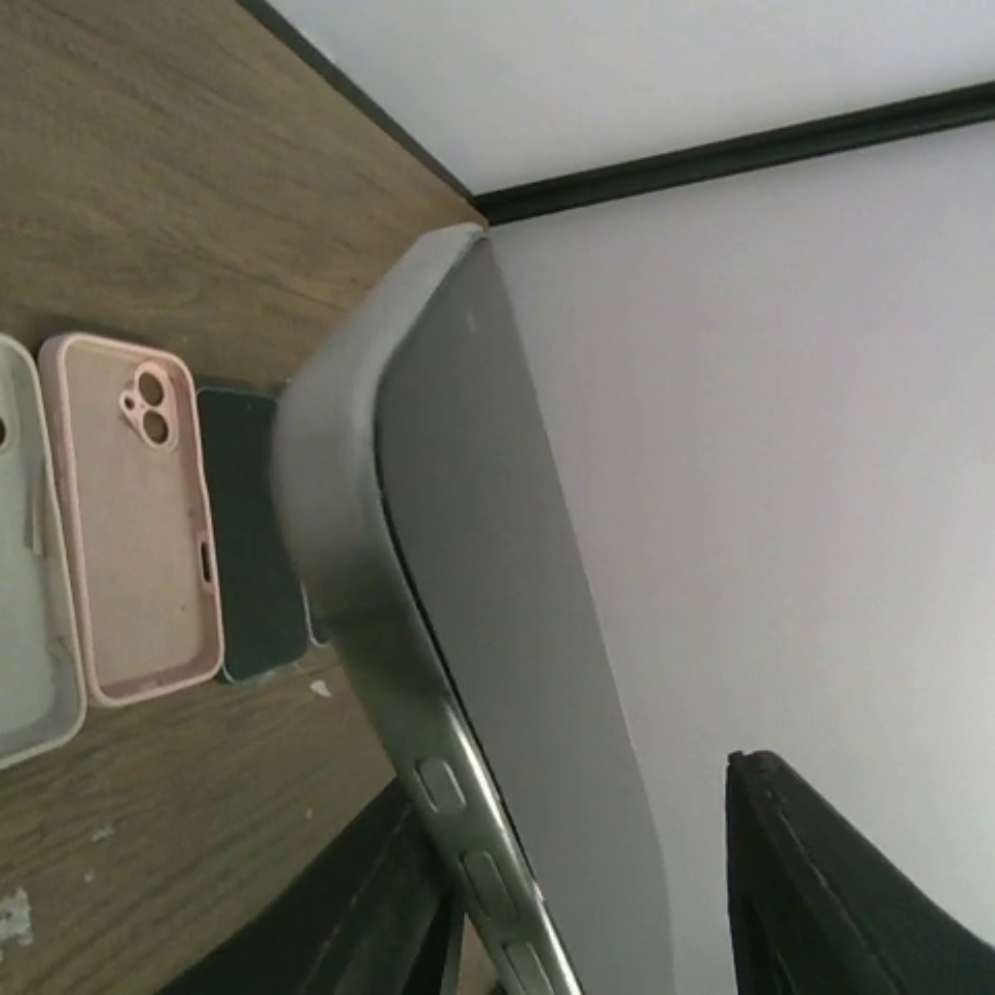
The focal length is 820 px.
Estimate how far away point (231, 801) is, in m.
0.392
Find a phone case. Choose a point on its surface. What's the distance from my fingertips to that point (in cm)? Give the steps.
Where the fingertips would meet: pixel (596, 800), depth ~ 9.5 cm
Phone case: pixel (123, 423), depth ~ 35.1 cm
Forward = object depth - fingertip depth = 35.1 - 9.5 = 25.6 cm
Right of the fingertips ~ -20.4 cm
Down from the fingertips ~ -7.0 cm
Distance = sqrt(forward**2 + right**2 + down**2) = sqrt(25.6**2 + (-20.4)**2 + (-7.0)**2) = 33.5 cm
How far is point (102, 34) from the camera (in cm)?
37.3
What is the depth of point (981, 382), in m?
0.825
